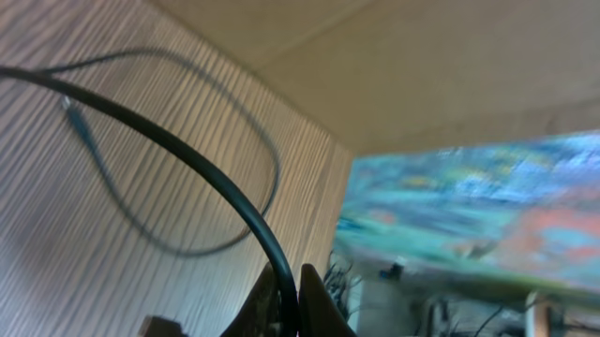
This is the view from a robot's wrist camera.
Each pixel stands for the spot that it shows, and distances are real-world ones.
What distance is there between the spot at pixel x=532, y=319 and the spot at pixel x=230, y=227?
roughly 46.7 inches

Which is farther away in this picture, the spot at pixel x=532, y=319 or the spot at pixel x=214, y=141?
the spot at pixel x=532, y=319

How far are the spot at pixel x=373, y=55 and the spot at pixel x=214, y=141 from each other?
roughly 6.9 inches

What's the depth to the spot at pixel x=578, y=60?
roughly 8.5 inches

